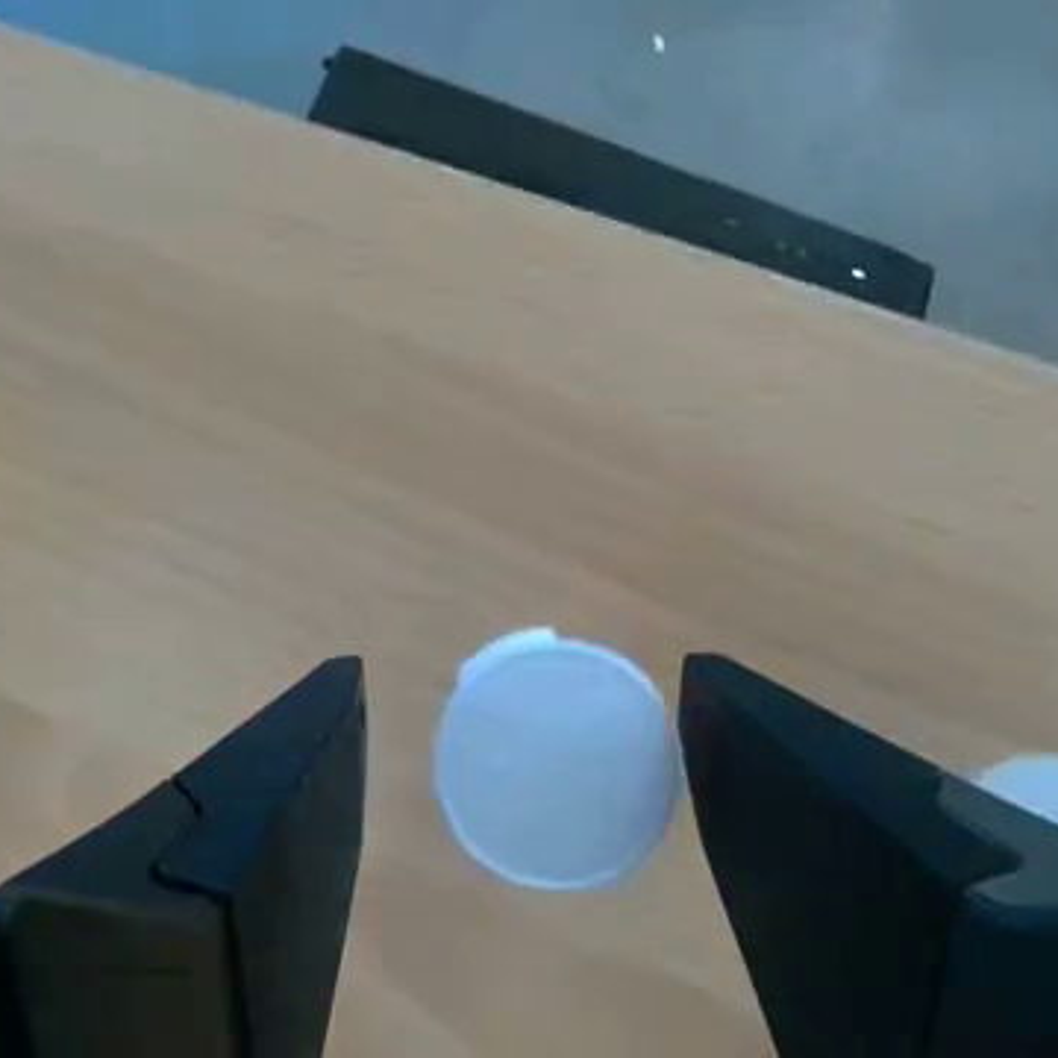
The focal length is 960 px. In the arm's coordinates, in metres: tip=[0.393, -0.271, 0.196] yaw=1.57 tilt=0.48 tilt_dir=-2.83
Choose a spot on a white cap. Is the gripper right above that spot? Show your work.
White cap: pixel (556, 739)
Going straight down, the gripper lands at: (542, 692)
Error right in the picture ~ 0.003 m
Error up in the picture ~ -0.004 m
Picture right, in the arm's axes = (cos(yaw), sin(yaw)) = (cos(1.57), sin(1.57)) = (0.001, 1.000)
Picture up, in the arm's axes = (-sin(yaw), cos(yaw)) = (-1.000, 0.001)
Move = error right * picture right + error up * picture up = 0.003 * (0.001, 1.000) + (-0.004) * (-1.000, 0.001) = (0.004, 0.003) m
New position = tip + move = (0.393, -0.271) + (0.004, 0.003) = (0.397, -0.268) m
Length of the move = sqrt(0.004**2 + 0.003**2) = 0.005 m
Lined up (within 0.02 m)? 0.005 < 0.02, so yes
